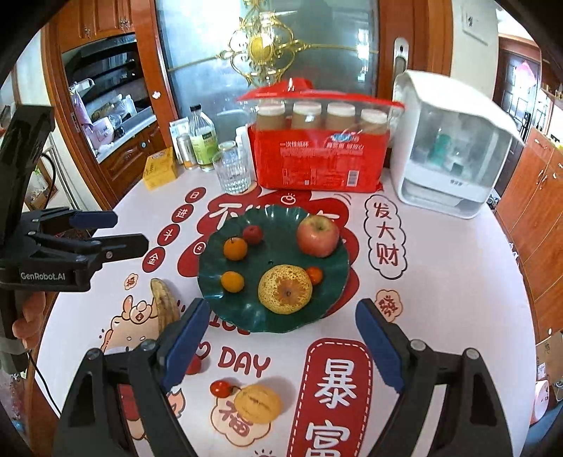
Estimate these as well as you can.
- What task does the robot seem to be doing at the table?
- Picking up or sorting produce
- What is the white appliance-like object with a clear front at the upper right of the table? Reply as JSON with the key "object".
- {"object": "countertop storage box with a lid"}
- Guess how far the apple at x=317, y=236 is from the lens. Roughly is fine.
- 12 inches.
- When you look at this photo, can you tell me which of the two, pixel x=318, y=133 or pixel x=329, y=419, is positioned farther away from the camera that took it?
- Pixel x=318, y=133.
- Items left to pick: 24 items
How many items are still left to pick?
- There are 24 items left to pick.
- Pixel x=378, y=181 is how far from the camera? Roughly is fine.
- 18 inches.
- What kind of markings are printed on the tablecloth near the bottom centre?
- Large white characters on red
